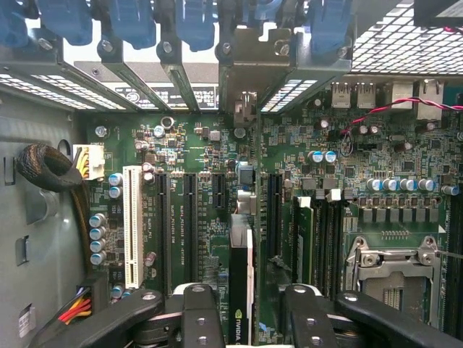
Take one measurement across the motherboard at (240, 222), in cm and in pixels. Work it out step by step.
Physical span ≈ 27.2 cm
Edge pixels: (90, 236), (449, 203)
Span in the image = √((449 - 90)² + (236 - 203)²) = 361 px
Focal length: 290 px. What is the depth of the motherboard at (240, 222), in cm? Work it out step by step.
Distance from the camera = focal length × physical span / span in the image = 290 × 27.2 / 361 = 21.9 cm
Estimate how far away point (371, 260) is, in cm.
21.4
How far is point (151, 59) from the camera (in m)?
0.10
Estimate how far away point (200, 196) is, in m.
0.21
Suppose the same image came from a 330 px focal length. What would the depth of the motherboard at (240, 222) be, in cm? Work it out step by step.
Distance from the camera = focal length × physical span / span in the image = 330 × 27.2 / 361 = 24.9 cm
